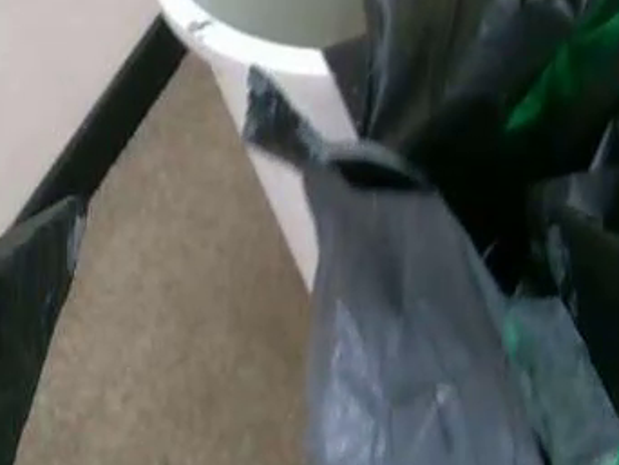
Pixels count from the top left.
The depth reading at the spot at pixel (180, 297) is 0.52 m.
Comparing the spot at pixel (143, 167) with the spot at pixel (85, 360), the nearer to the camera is the spot at pixel (85, 360).
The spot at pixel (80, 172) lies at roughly 0.59 m from the camera.
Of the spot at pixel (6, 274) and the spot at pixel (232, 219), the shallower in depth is the spot at pixel (6, 274).
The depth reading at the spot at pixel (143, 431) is 0.47 m.
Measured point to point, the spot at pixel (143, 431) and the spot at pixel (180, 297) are 0.10 m apart.
